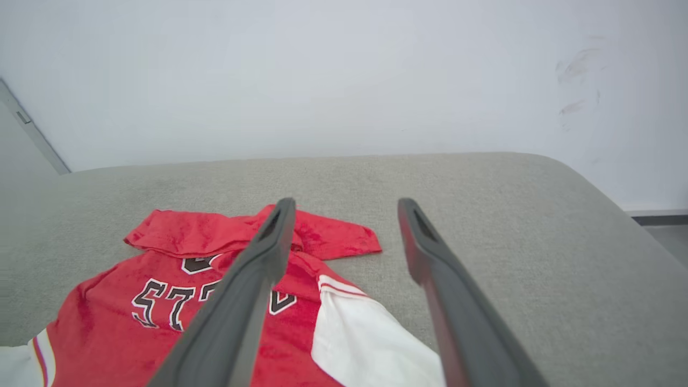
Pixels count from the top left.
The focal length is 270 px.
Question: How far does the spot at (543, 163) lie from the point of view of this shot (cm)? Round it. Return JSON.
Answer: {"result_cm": 45}

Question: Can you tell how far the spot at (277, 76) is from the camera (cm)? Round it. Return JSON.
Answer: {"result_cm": 59}

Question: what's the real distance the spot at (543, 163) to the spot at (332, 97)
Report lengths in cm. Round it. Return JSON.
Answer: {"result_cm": 43}

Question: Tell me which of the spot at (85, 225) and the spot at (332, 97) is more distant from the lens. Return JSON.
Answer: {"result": "spot at (332, 97)"}

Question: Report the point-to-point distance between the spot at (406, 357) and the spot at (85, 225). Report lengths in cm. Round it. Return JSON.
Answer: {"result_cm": 47}

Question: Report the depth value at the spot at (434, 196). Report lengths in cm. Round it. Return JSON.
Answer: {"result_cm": 37}

